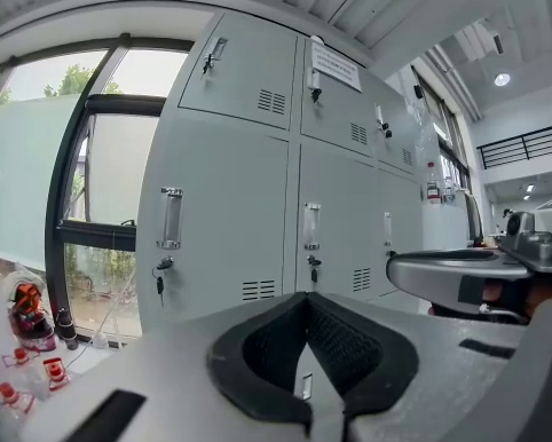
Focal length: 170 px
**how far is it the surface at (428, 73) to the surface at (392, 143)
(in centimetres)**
466.9

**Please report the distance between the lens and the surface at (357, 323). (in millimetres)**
62

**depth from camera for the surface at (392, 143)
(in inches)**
20.7

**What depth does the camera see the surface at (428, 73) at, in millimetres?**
2224

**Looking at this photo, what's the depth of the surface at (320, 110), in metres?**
0.421

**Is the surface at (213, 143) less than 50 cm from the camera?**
yes

